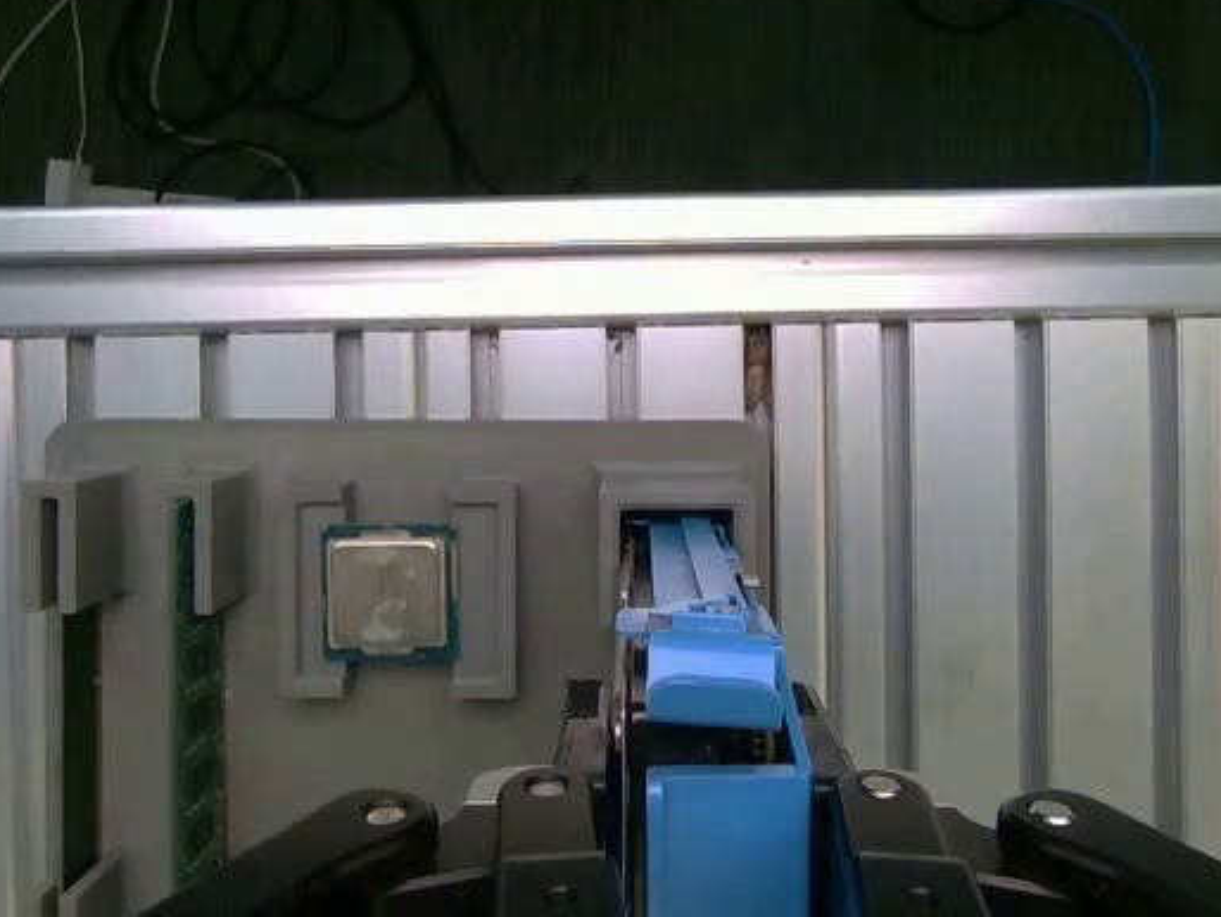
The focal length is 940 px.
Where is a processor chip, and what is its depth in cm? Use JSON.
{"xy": [388, 590], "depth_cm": 25.8}
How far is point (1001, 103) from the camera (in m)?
1.115
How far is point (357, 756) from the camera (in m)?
0.269
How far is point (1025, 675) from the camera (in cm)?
28.0
